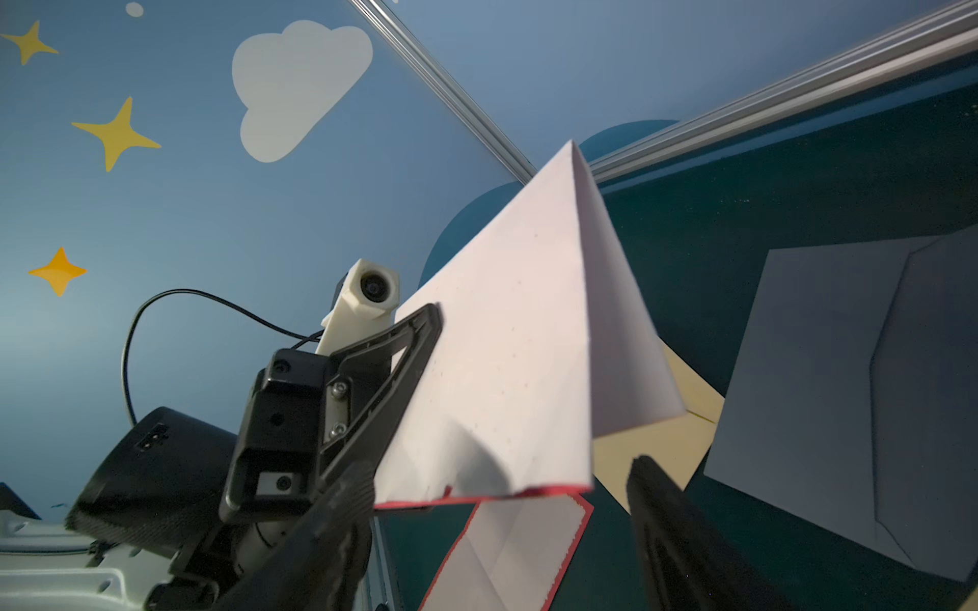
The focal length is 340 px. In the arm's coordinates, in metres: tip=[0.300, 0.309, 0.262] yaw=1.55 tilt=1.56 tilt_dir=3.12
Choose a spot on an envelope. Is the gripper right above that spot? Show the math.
Envelope: pixel (847, 429)
Where the gripper would land: (490, 484)
Offset right in the picture ~ 0.101 m
Offset up in the picture ~ 0.106 m
Picture right, in the arm's axes = (cos(yaw), sin(yaw)) = (cos(1.55), sin(1.55)) = (0.021, 1.000)
Picture up, in the arm's axes = (-sin(yaw), cos(yaw)) = (-1.000, 0.021)
Move = offset right * picture right + offset up * picture up = 0.101 * (0.021, 1.000) + 0.106 * (-1.000, 0.021) = (-0.104, 0.103) m
Goal = tip + move = (0.300, 0.309) + (-0.104, 0.103) = (0.196, 0.412) m
Length of the move = sqrt((-0.104)**2 + 0.103**2) = 0.146 m
Lined up (within 0.02 m)? 0.146 >= 0.02, so no
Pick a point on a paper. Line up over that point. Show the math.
Paper: pixel (507, 561)
Where the gripper would land: (490, 484)
Offset right in the picture ~ -0.222 m, after correcting for the viewing angle (in raw pixels, the point is right of the landing spot)
Offset up in the picture ~ 0.146 m, after correcting for the viewing angle (in raw pixels, the point is below the landing spot)
Picture right, in the arm's axes = (cos(yaw), sin(yaw)) = (cos(1.55), sin(1.55)) = (0.021, 1.000)
Picture up, in the arm's axes = (-sin(yaw), cos(yaw)) = (-1.000, 0.021)
Move = offset right * picture right + offset up * picture up = -0.222 * (0.021, 1.000) + 0.146 * (-1.000, 0.021) = (-0.151, -0.219) m
Goal = tip + move = (0.300, 0.309) + (-0.151, -0.219) = (0.149, 0.090) m
Length of the move = sqrt((-0.151)**2 + (-0.219)**2) = 0.266 m
Lined up already (within 0.02 m)? 0.266 >= 0.02, so no
